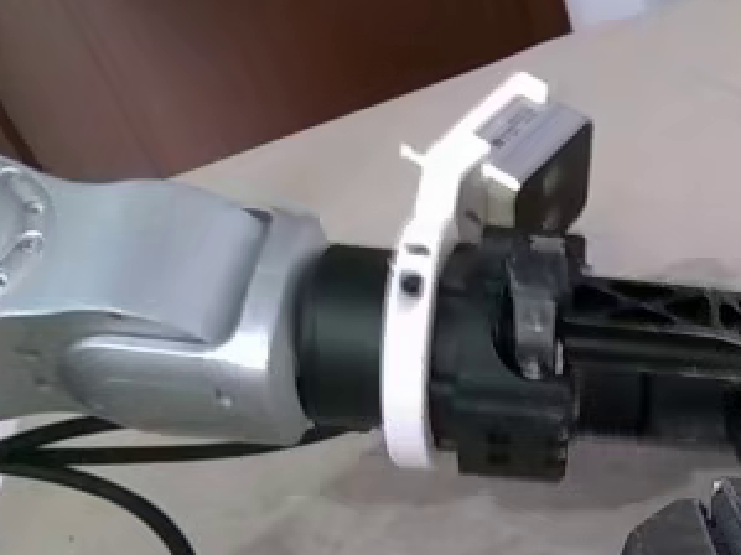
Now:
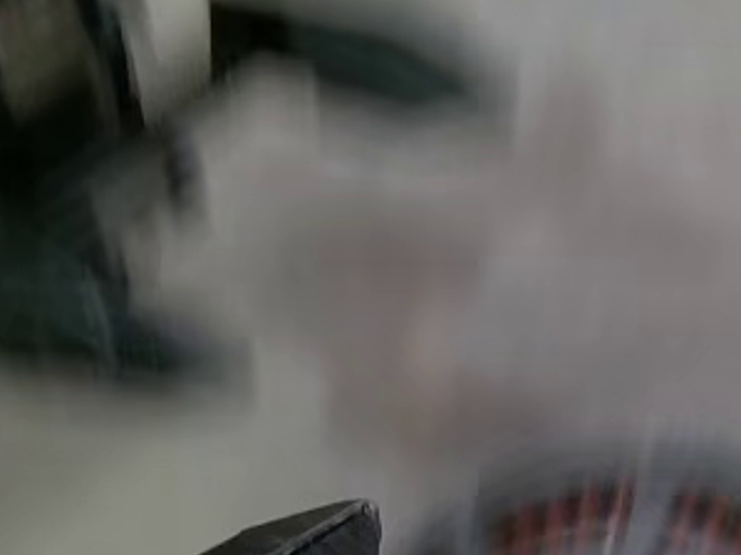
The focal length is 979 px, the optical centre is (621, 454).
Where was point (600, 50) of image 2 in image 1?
hidden
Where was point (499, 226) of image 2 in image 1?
[551, 525]
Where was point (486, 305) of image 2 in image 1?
out of view
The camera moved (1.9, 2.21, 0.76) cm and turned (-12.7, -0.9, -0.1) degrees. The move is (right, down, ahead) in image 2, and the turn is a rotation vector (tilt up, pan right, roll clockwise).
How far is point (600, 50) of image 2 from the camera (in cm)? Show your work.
In image 1: hidden, so can't triangulate
Estimated depth ≈ 32.4 cm
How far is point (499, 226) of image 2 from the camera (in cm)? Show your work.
In image 1: (551, 525)
Lens distortion: small
Corrected for the turn = (551, 525) rotated by (12.7, 0.9, 0.1) degrees = (566, 307)
Parallax in y = 307 - 226 = 81 px
Pixels from centre = 307 - 454 = -147 px
Depth = (focal length * move down - pixels from centre * move ahead) / parallax = (979 * 2.21 - (-147) * 0.76) / 81 = (2163.59 - (-111.72)) / 81 = 2275.31 / 81 = 28.1 cm
